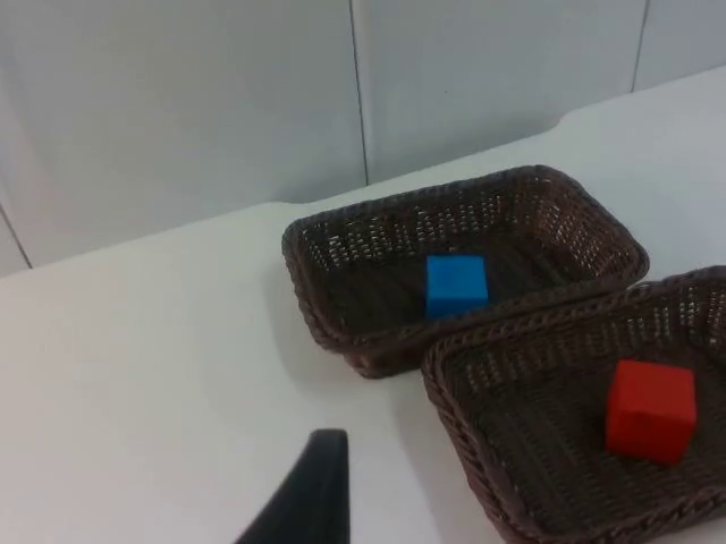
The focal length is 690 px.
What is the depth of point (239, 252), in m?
0.753
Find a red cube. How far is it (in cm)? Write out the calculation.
Position in the image: (648, 411)
Edges: (644, 458), (660, 364)
Apparent size = √((660 - 644)² + (458 - 364)²) = 95 px
True size ≈ 6.7 cm
Depth = focal length × true size / apparent size = 690 × 6.7 / 95 = 48.7 cm
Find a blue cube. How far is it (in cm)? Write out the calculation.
Position in the image: (457, 285)
Edges: (425, 287), (488, 287)
Apparent size = 488 - 425 = 63 px
True size ≈ 5.2 cm
Depth = focal length × true size / apparent size = 690 × 5.2 / 63 = 57.0 cm
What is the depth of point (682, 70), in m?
0.988
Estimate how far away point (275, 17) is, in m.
0.707
